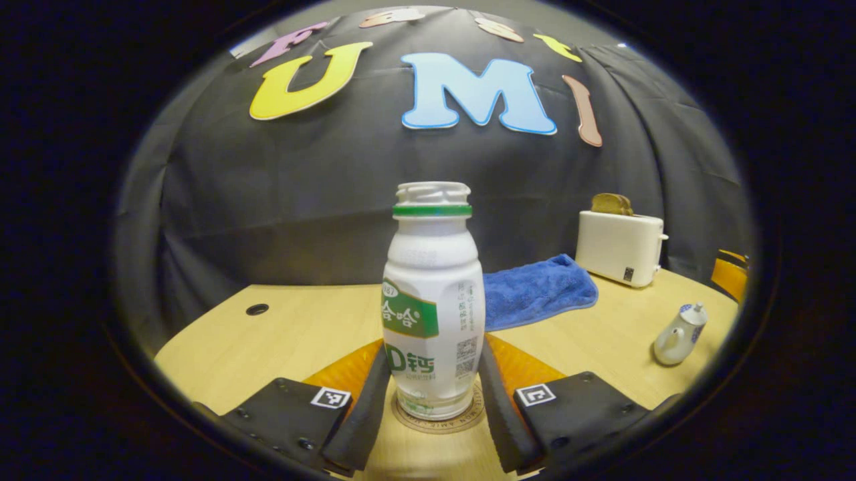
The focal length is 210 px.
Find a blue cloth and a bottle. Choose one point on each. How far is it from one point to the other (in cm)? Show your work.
Blue cloth: at (533, 291), depth ≈ 30.2 cm
Bottle: at (432, 299), depth ≈ 8.7 cm
Difference in the image plane ≈ 17.6 cm
Depth difference = 30.2 - 8.7 = 21.5 cm
Straight-line distance = √(difference in the image plane² + depth difference²) = √(17.6² + 21.5²) = 27.8 cm
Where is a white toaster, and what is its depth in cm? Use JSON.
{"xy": [604, 254], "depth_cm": 39.6}
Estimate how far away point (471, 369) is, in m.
0.105
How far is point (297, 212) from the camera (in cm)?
40.6
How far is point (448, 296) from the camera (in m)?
0.088
